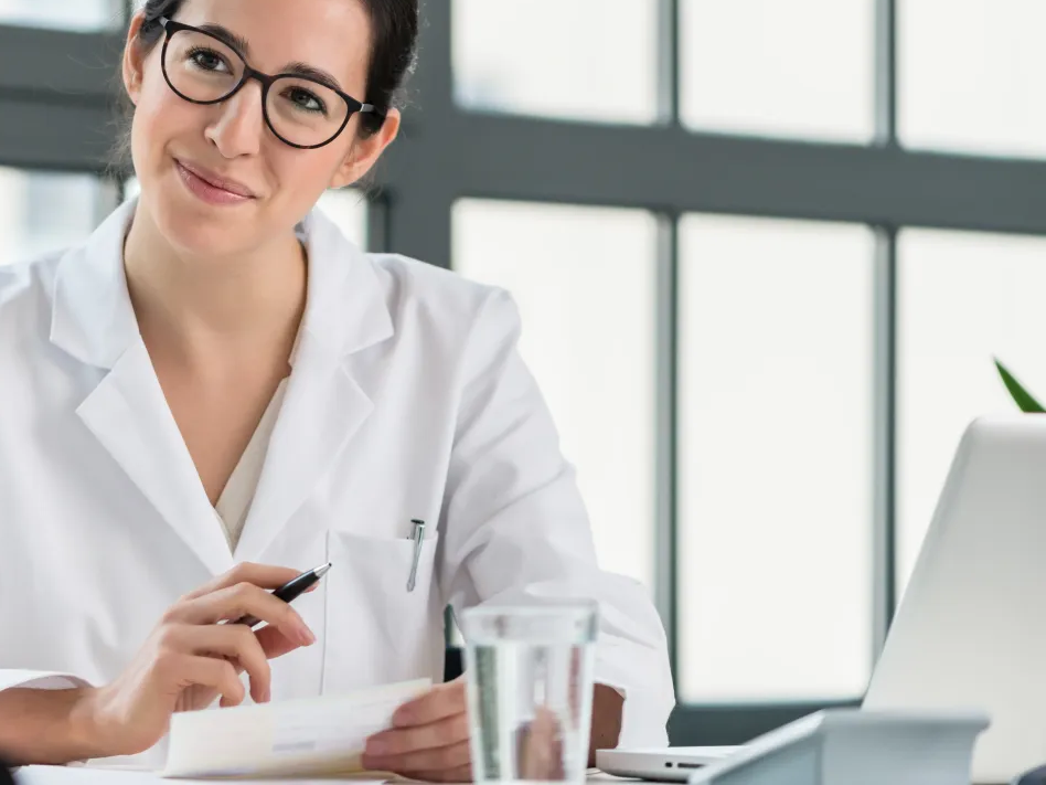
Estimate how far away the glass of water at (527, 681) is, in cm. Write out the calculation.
Edge pixels: (534, 600), (534, 784)
True size ≈ 9.1 cm
Apparent size = 784 − 600 = 184 px
Focal length ≈ 4650 px
Depth = focal length × true size / apparent size = 4650 × 9.1 / 184 = 230.0 cm
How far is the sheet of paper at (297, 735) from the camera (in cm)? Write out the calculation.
Edge pixels: (169, 725), (429, 689)
True size ≈ 13.9 cm
Apparent size = √((429 − 169)² + (725 − 689)²) = 262 px
Depth = focal length × true size / apparent size = 4650 × 13.9 / 262 = 246.7 cm
